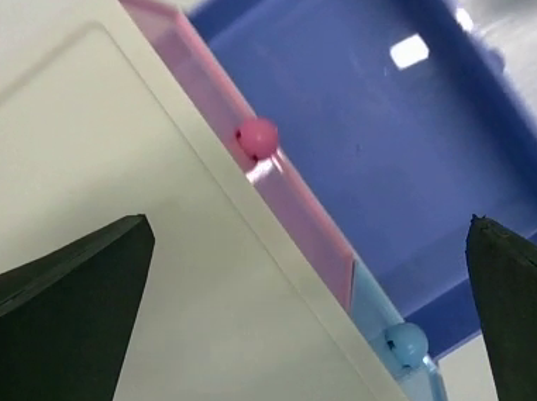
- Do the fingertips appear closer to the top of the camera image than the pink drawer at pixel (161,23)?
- No.
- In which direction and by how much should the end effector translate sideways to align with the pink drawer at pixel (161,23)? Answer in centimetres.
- Left 6.2 cm.
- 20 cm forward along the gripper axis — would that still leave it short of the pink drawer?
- No.
